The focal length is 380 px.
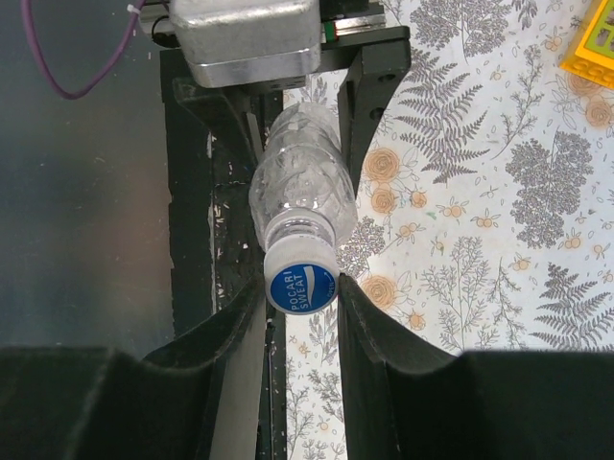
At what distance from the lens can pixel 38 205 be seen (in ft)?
1.592

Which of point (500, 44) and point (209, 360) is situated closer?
point (209, 360)

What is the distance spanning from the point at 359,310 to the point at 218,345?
40 mm

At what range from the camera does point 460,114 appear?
0.421 m

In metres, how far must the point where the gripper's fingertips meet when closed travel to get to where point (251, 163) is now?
0.101

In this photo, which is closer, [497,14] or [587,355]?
[587,355]

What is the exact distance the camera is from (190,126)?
45.8cm

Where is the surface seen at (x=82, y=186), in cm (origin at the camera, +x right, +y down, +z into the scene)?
(-28.6, -6.1, 47.7)

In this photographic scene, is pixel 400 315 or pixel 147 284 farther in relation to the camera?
pixel 147 284

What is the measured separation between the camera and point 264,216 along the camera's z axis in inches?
7.15

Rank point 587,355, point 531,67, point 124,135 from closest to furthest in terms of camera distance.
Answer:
point 587,355
point 531,67
point 124,135

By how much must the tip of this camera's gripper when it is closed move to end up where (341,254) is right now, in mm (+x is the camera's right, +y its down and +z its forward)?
(41, 4, 291)

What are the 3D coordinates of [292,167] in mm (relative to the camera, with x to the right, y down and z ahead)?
(-8, -34, 189)

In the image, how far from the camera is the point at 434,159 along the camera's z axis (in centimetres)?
42.5

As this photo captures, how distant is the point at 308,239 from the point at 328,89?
33.7 centimetres

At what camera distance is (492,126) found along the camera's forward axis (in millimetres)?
417

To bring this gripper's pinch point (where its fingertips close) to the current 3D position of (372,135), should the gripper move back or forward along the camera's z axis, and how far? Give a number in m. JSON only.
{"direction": "forward", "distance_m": 0.066}

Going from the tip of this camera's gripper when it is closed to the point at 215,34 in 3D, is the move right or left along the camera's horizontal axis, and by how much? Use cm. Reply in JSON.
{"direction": "left", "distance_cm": 2.4}

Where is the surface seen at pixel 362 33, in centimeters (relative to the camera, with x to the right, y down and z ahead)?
(2.3, -8.4, 15.7)

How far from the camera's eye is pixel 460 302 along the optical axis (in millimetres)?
426

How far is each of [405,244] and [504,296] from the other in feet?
0.406

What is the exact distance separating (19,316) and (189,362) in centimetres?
56.5

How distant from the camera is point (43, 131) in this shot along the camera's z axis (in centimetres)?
48.2

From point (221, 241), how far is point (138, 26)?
28.7 cm

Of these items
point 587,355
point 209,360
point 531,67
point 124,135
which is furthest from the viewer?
point 124,135

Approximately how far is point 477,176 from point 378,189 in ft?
0.362

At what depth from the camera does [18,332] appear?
0.494 m
